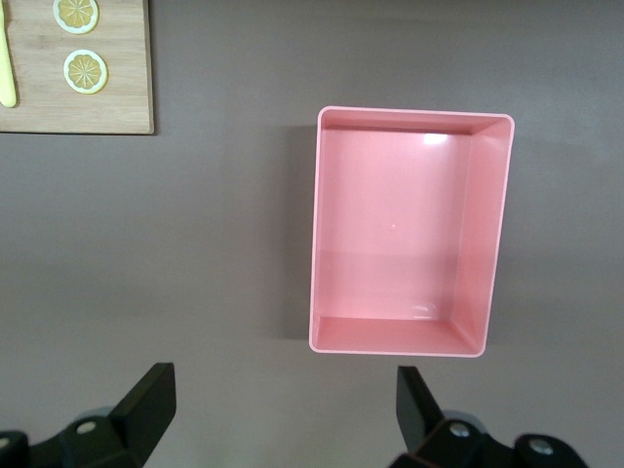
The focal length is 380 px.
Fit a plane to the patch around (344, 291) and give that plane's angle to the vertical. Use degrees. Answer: 89
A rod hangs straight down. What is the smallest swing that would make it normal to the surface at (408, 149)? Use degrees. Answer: 0
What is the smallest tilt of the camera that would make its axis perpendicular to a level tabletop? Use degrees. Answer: 10
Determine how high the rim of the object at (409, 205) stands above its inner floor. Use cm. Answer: 10
